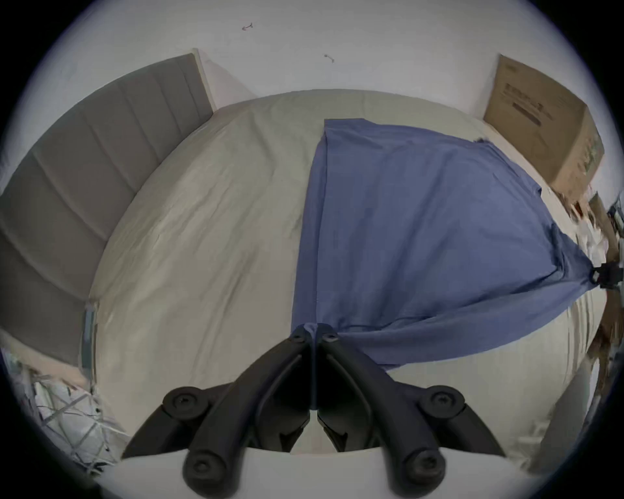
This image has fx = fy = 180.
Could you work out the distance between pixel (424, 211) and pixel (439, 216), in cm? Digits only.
2.3
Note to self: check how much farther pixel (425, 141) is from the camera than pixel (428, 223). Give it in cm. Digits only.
10.1
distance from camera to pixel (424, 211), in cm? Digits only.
20.6
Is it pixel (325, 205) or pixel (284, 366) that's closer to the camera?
pixel (284, 366)
